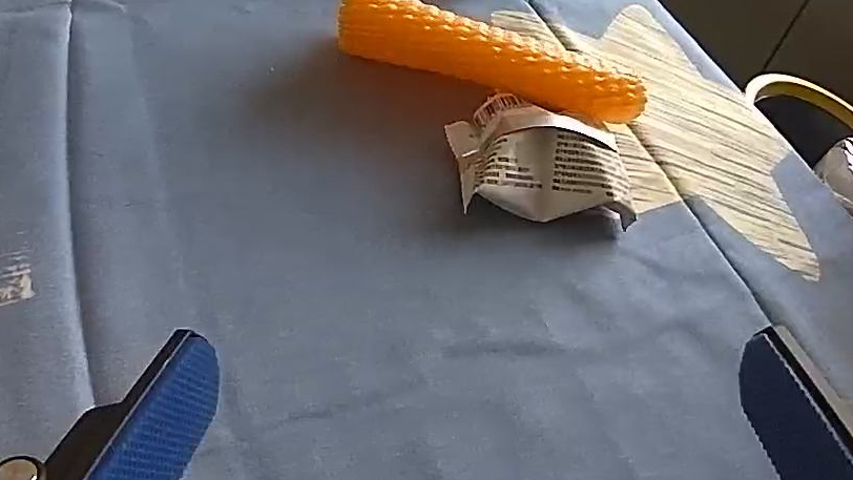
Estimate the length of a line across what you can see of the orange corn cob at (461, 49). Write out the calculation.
True size ≈ 13.8 cm
Opposite edges: (337, 15), (647, 101)
Size in pixels = √((647 − 337)² + (101 − 15)²) = 322 px
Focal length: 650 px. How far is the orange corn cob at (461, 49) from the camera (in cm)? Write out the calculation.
Distance from the camera = focal length × true size ÷ size in pixels = 650 × 13.8 ÷ 322 = 27.9 cm
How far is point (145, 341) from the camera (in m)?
0.178
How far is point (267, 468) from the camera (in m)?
0.164
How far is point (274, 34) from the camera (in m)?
0.301
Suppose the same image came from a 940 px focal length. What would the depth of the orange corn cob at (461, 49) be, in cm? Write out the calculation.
Distance from the camera = focal length × true size ÷ size in pixels = 940 × 13.8 ÷ 322 = 40.3 cm
